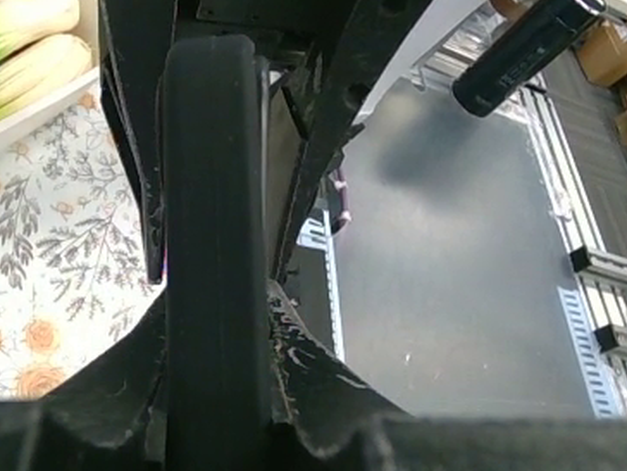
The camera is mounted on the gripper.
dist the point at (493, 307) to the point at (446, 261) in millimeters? Taking depth into account, the point at (493, 307) and the point at (446, 261) are 74 millimeters apart.
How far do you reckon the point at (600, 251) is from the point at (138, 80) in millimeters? Measured point to point, the point at (600, 251) and the point at (138, 80) are 855 millimeters apart.
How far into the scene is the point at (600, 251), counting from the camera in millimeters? The estimated depth of the point at (600, 251) from the camera is 932 millimeters.
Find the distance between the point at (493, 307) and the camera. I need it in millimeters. The camera depth at the point at (493, 307) is 799 millimeters.
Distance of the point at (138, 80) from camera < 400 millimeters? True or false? true
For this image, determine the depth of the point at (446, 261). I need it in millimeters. The camera depth at the point at (446, 261) is 797 millimeters.
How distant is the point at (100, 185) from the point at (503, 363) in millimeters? The distance separating the point at (503, 363) and the point at (100, 185) is roughly 469 millimeters.
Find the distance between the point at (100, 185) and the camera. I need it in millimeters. Along the camera's viewing axis, the point at (100, 185) is 597 millimeters out.
